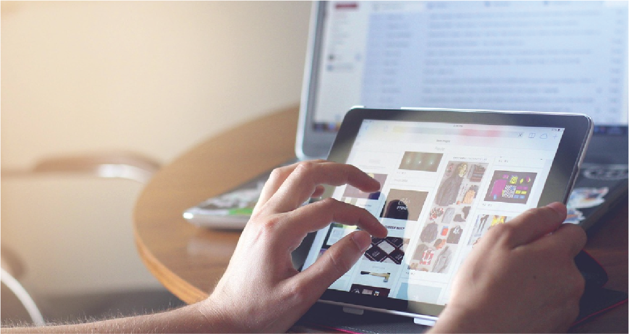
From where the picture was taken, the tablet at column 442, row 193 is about 75.2 cm away.
